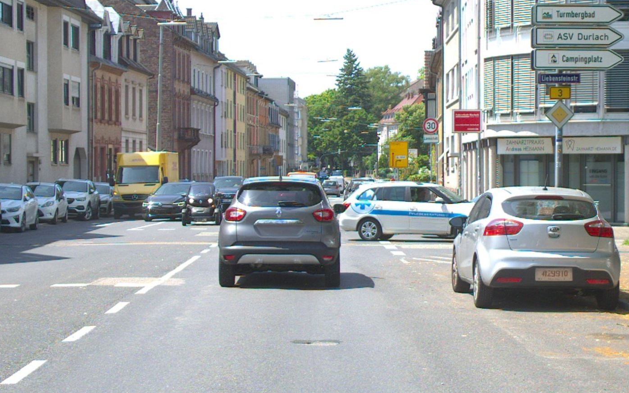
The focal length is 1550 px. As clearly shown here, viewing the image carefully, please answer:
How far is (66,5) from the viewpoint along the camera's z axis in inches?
2844

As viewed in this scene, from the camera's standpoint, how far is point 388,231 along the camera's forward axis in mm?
39185

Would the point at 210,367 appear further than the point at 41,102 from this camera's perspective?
No

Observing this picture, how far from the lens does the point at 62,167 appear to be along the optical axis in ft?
237

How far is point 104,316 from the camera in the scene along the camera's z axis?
17.2m

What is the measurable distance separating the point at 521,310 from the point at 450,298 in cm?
192

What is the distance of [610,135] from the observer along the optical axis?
4749 cm

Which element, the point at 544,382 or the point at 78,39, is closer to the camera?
the point at 544,382

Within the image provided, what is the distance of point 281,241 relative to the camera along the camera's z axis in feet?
69.8

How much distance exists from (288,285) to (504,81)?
28989mm

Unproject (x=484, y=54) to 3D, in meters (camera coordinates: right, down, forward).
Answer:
(6.43, -5.36, 58.51)

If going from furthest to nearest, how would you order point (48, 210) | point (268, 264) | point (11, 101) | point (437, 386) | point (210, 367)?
point (11, 101) > point (48, 210) > point (268, 264) > point (210, 367) > point (437, 386)

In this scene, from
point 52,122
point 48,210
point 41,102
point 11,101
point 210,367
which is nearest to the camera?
point 210,367

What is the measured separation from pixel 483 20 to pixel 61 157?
2268cm

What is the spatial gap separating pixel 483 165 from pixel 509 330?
44830 mm

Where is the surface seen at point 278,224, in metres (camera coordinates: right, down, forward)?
(-0.50, 0.38, 21.28)

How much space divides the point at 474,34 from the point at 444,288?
4191cm

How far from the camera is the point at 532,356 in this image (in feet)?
44.5

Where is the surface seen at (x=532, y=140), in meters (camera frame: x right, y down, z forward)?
(7.06, -1.81, 50.05)

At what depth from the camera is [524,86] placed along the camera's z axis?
49.0 meters

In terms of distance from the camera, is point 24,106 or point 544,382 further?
point 24,106

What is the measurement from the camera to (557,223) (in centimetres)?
1805

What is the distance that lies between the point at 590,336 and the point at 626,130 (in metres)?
32.5
